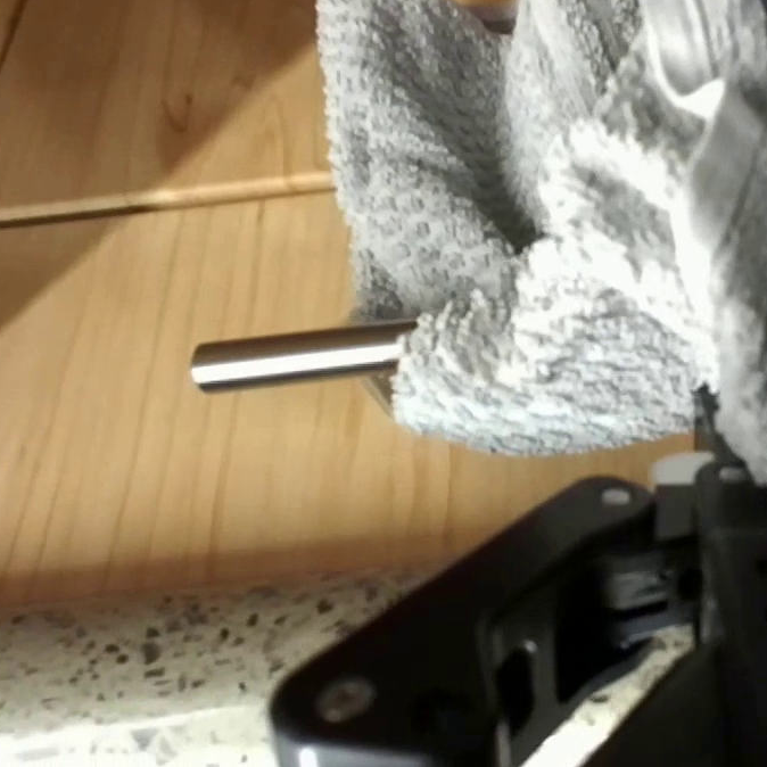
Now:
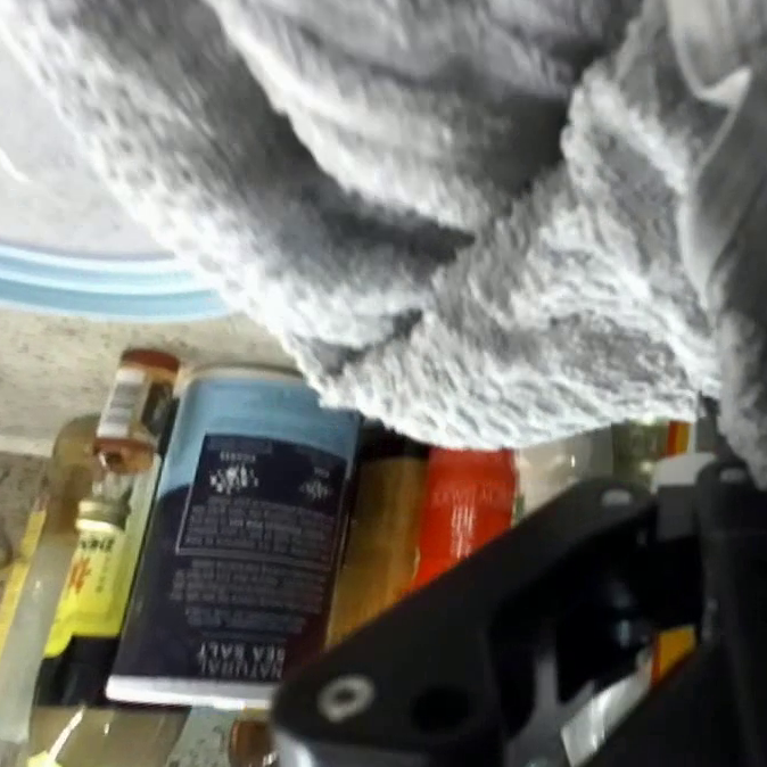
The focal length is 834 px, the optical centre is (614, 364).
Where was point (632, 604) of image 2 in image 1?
on the gripper
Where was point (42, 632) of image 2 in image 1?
out of view
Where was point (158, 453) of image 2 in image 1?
out of view
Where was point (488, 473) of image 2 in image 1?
out of view
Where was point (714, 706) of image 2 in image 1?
on the gripper
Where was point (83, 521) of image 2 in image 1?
out of view
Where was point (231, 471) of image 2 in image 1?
out of view
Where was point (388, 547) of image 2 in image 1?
out of view
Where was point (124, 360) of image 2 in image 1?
out of view
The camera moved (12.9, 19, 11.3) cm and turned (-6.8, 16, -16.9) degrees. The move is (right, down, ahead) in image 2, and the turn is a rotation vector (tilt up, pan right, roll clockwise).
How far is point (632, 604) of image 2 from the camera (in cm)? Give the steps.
In image 1: it moves with the camera, so can't triangulate
Depth: about 12.1 cm
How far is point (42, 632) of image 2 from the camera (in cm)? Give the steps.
In image 1: out of view, so can't triangulate
Depth: about 41.3 cm
